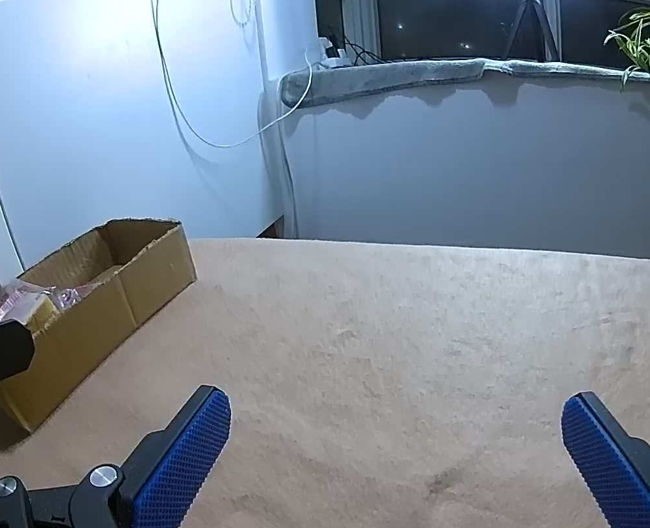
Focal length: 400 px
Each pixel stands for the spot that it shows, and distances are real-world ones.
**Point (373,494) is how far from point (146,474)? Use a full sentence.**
A straight line from point (146,474) to point (373,494) would be 143 mm long.

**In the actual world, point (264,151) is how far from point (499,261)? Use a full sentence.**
distance from point (264,151) to point (499,261) is roughly 644 mm

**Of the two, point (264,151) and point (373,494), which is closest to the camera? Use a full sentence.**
Out of point (264,151) and point (373,494), closest to the camera is point (373,494).

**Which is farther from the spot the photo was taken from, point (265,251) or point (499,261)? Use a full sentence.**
Between point (265,251) and point (499,261), the object deeper in the scene is point (265,251).

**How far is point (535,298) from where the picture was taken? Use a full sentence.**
Along the camera's viewing axis, point (535,298) is 303 mm out.

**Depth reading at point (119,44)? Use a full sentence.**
Relative to the camera, point (119,44) sits at a depth of 471 mm.

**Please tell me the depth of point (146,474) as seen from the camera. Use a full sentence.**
Measured from the camera, point (146,474) is 72 mm away.

